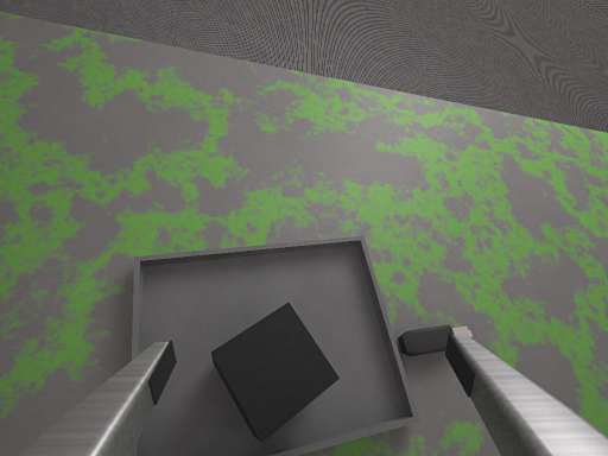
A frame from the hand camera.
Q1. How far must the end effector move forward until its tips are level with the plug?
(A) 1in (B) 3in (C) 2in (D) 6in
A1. (B)

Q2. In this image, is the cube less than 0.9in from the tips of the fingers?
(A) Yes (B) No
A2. (B)

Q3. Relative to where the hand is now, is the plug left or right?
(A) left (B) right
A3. (B)

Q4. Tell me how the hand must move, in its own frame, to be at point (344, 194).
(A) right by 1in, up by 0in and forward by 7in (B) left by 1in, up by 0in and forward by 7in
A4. (A)

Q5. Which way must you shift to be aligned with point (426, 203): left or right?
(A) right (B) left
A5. (A)

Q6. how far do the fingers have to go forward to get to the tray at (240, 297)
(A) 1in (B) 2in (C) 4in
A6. (C)

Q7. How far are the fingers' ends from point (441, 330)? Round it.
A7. 6in.

